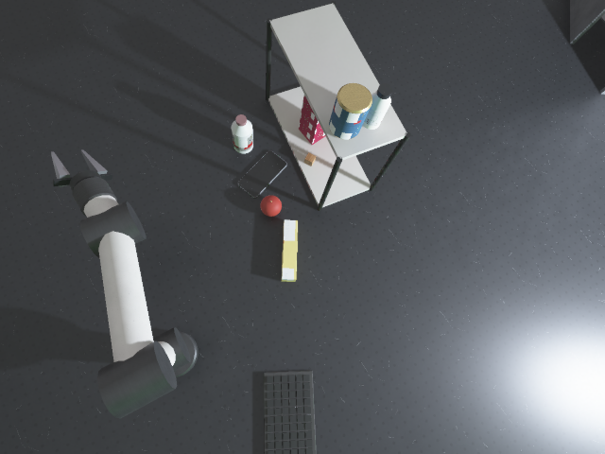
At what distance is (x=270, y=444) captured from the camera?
948 mm

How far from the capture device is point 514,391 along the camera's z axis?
1.065 metres

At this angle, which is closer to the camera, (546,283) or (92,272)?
(92,272)

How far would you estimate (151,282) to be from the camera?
1052 millimetres

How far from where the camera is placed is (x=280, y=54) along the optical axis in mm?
1328

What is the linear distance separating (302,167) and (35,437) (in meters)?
0.986

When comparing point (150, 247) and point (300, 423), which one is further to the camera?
point (150, 247)

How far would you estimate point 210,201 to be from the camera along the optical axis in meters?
1.139

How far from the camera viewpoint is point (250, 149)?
3.939 ft

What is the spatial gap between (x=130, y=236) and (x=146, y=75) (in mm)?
730

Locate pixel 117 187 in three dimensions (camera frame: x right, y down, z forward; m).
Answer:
(-0.549, -0.119, 1.123)

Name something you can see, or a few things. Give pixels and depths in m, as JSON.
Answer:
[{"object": "box", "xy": [289, 251], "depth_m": 1.078}, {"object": "bottle", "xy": [242, 134], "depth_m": 1.100}, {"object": "can", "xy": [350, 111], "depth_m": 0.779}]

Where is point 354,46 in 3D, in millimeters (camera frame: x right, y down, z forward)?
(128, -455, 966)

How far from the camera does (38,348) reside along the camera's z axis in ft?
3.190

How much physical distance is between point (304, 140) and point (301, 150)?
0.040m

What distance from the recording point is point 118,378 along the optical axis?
1.969 feet

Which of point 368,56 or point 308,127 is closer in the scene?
point 308,127

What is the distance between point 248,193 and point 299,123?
0.292 meters
